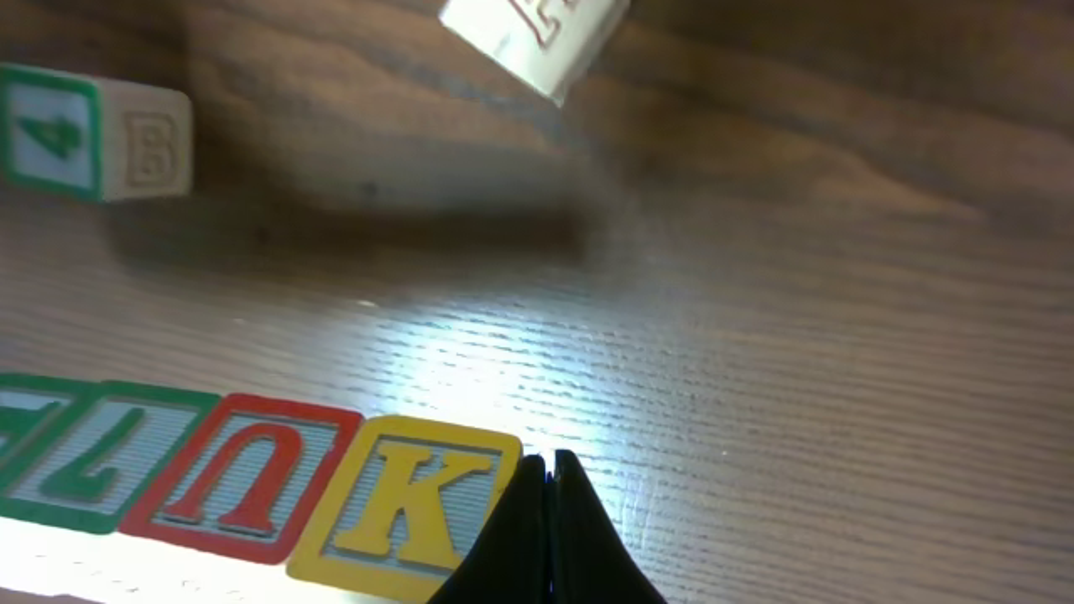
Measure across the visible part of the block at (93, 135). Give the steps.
Real size ≈ 3.0 cm
Endpoints: (85, 198), (102, 80)
Apparent size = √((102 − 85)² + (198 − 80)²) = 119 px
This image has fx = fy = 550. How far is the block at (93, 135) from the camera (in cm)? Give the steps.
Distance from the camera = focal length × real size ÷ apparent size = 550 × 3.0 ÷ 119 = 13.9 cm
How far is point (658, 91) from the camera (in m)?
0.139
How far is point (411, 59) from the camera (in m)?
0.147
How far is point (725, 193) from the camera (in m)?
0.143
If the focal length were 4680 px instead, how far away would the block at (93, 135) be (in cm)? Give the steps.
Distance from the camera = focal length × real size ÷ apparent size = 4680 × 3.0 ÷ 119 = 118.0 cm
